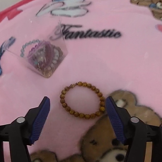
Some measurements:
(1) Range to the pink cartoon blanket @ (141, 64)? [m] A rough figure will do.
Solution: 0.18
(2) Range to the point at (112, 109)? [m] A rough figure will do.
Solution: 0.10
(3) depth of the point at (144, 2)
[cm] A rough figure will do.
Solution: 31
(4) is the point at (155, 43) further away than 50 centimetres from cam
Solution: No.
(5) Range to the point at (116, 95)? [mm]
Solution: 165
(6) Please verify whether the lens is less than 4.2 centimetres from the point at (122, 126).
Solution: No.
